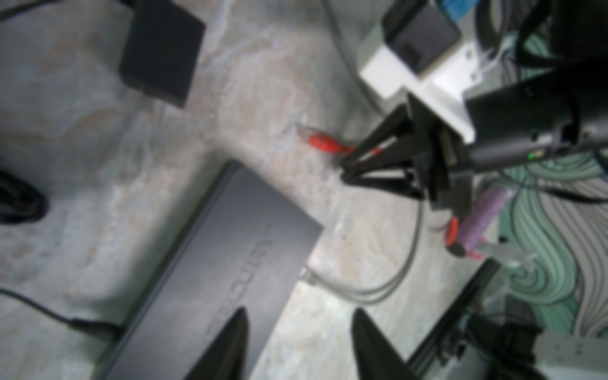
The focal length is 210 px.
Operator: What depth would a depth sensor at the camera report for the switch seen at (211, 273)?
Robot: 15.2 centimeters.
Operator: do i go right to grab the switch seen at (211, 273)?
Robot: No.
